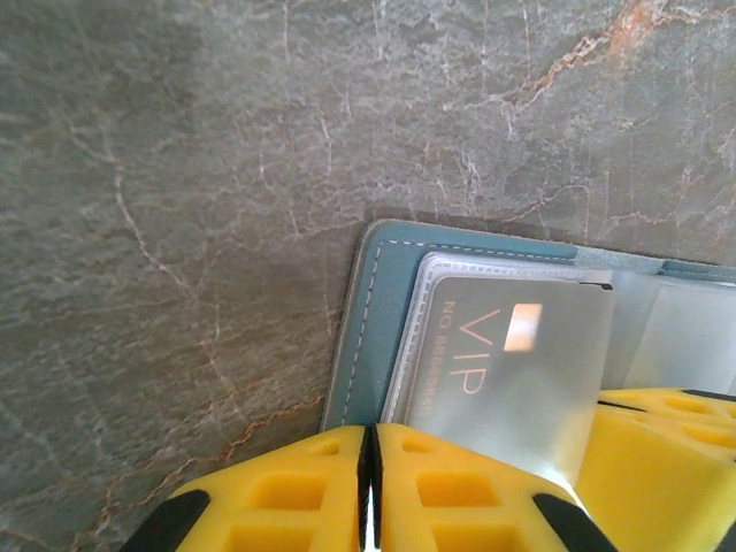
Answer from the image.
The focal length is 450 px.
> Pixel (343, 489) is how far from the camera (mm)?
It's roughly 64 millimetres from the lens.
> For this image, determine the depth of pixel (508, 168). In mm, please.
Maybe 93 millimetres.
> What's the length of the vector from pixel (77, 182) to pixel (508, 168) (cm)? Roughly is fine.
It's about 8 centimetres.
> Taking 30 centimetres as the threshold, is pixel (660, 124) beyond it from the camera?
no
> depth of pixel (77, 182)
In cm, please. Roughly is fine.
Around 6 centimetres.
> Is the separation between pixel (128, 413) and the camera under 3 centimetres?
no
